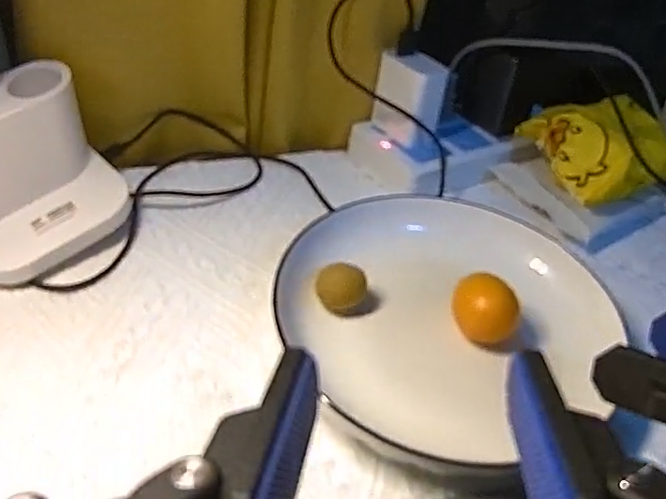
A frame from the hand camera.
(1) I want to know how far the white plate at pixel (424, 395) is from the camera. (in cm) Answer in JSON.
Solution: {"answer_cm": 25.4}
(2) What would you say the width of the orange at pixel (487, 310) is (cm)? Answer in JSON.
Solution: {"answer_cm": 3.2}
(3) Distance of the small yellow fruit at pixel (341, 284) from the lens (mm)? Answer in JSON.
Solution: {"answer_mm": 275}
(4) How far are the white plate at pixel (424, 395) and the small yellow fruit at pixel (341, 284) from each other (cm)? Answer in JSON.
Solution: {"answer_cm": 6.6}
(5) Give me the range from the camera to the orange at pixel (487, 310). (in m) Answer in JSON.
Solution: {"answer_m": 0.274}
